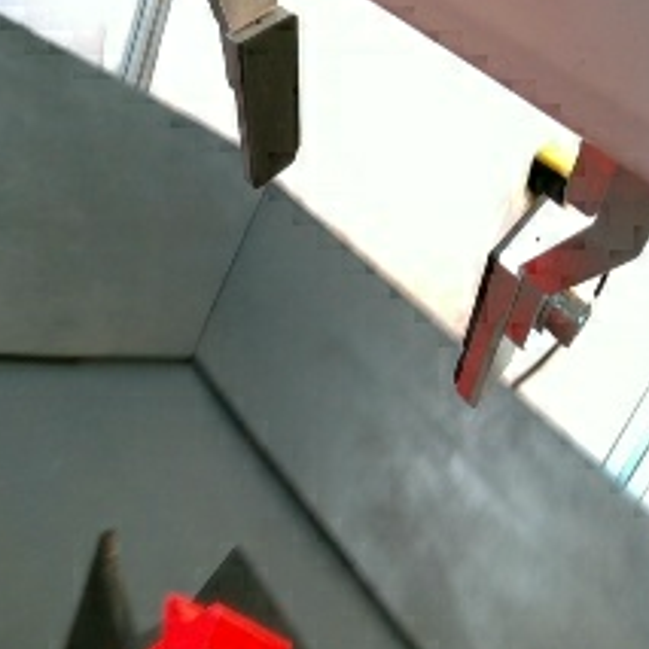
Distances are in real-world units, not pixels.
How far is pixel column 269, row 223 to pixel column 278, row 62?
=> 0.446 m
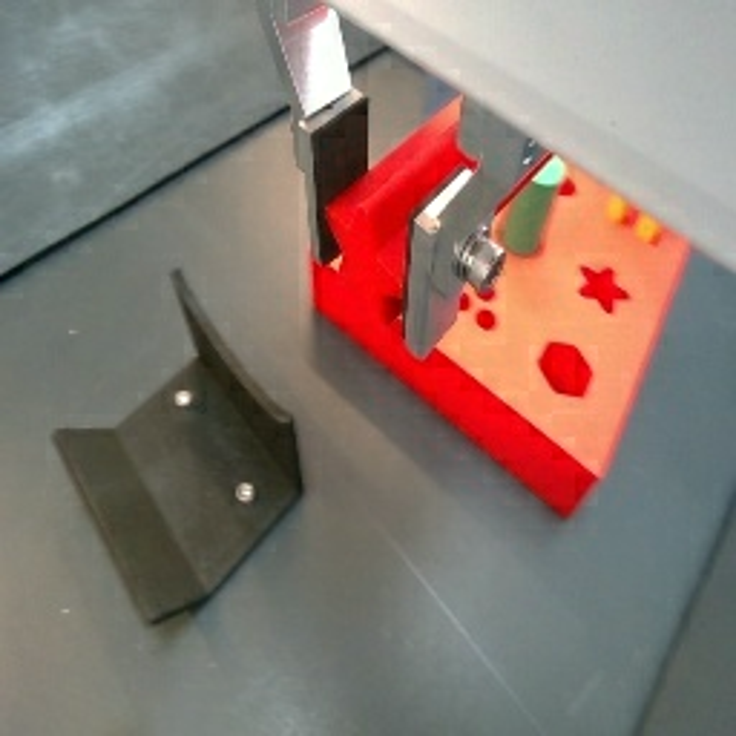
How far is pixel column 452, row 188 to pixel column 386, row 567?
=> 0.218 m
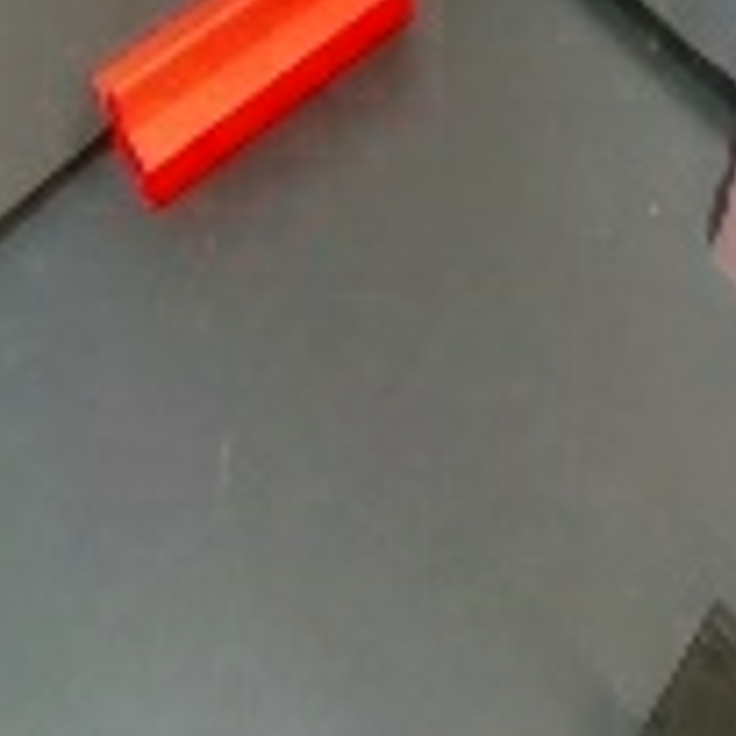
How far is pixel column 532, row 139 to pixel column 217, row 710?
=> 0.159 m
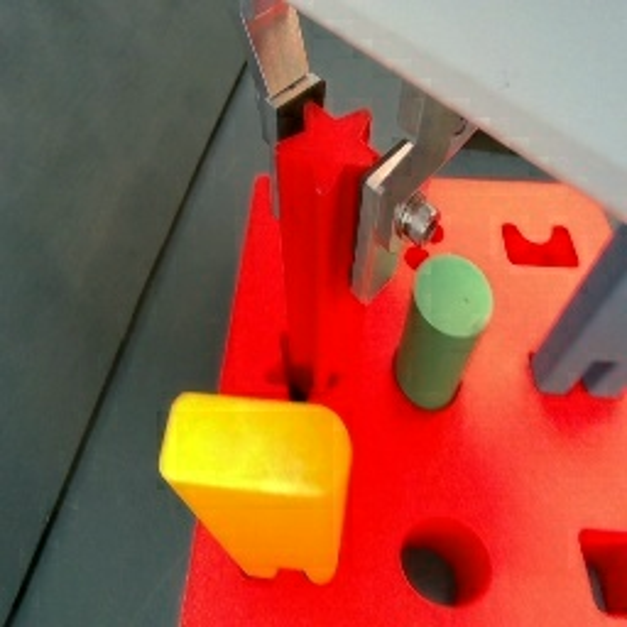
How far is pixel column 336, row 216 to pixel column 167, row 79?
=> 0.286 m
